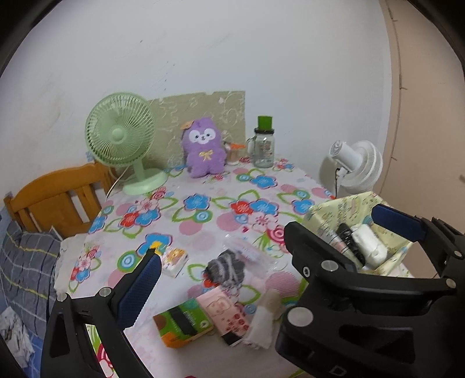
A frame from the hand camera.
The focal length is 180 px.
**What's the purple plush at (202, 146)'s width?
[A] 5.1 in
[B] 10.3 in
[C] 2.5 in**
[A]

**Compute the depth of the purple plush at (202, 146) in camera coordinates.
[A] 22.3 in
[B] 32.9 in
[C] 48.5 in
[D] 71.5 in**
[A]

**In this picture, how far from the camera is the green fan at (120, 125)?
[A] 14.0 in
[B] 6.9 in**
[A]

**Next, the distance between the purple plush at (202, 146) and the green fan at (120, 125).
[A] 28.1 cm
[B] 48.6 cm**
[A]

